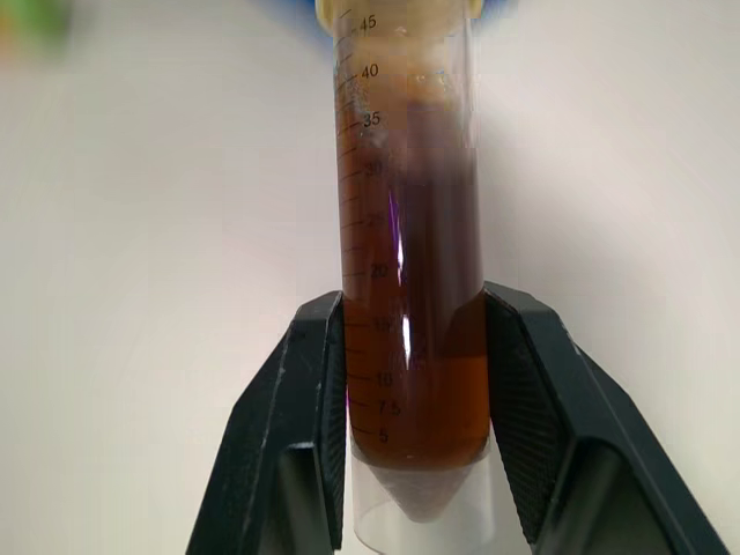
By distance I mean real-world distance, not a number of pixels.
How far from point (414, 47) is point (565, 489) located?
0.248ft

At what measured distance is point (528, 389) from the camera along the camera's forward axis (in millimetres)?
67

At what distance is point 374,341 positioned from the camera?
0.267 ft

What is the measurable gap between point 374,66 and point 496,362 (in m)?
0.059

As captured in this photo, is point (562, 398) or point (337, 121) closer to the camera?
point (562, 398)

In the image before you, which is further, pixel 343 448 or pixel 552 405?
pixel 343 448

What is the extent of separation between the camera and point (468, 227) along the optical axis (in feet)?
0.274

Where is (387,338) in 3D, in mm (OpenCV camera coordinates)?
(4, 10, 80)

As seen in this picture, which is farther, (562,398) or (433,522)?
(433,522)

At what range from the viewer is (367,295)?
3.24 inches

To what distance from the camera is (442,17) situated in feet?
0.277

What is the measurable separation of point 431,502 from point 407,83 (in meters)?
0.076

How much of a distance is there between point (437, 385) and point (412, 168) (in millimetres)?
38

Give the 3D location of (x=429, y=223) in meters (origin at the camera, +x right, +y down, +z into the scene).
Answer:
(0.011, -0.010, 0.080)

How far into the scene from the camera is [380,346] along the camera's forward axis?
81 millimetres

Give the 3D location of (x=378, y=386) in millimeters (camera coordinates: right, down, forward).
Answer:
(3, 19, 81)

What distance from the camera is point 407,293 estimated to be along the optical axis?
79 millimetres

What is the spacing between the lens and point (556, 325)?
0.072 m

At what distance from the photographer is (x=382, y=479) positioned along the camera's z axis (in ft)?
0.276

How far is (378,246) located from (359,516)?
2.18 inches
